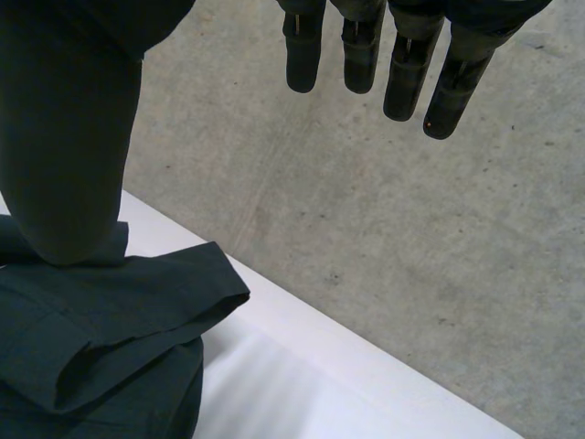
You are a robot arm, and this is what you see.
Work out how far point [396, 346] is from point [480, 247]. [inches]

Close to 9.3 inches.

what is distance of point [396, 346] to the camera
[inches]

Depth: 26.3 inches.

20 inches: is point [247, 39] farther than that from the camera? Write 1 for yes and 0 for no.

1

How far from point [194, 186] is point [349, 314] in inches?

Approximately 16.1 inches.

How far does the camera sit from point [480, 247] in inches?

The camera is 23.7 inches from point [480, 247].

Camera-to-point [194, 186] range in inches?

29.8 inches or so.

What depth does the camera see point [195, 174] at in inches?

29.6 inches or so.

